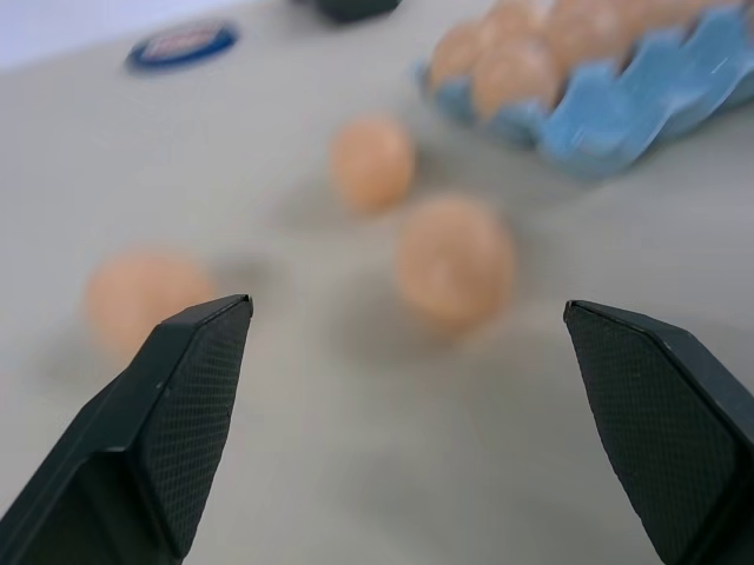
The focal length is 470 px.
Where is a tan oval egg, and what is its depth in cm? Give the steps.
Location: (372, 152)
Endpoints: (372, 117), (372, 212)
Span in the image = 212 - 117 = 95 px
Actual span ≈ 4.4 cm
Distance from the camera = focal length · actual span / span in the image = 470 · 4.4 / 95 = 21.8 cm
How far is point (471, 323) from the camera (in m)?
0.150
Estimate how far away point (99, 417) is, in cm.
6.0
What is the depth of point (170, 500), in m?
0.063
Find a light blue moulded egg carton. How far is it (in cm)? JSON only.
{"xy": [679, 79], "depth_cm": 22.0}
